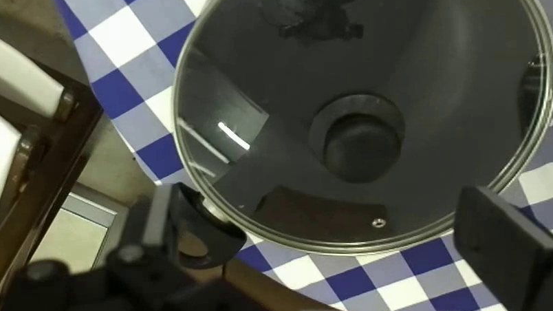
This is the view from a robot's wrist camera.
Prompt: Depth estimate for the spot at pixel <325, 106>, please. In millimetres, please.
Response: 332 millimetres.

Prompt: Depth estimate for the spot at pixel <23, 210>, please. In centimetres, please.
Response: 66.8 centimetres.

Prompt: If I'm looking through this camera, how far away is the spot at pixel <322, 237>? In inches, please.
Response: 16.8 inches.

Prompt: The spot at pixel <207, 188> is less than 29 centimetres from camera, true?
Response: No.

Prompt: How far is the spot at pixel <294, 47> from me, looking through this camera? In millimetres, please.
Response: 335 millimetres.

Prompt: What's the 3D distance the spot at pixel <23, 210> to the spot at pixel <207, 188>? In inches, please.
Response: 15.7 inches.

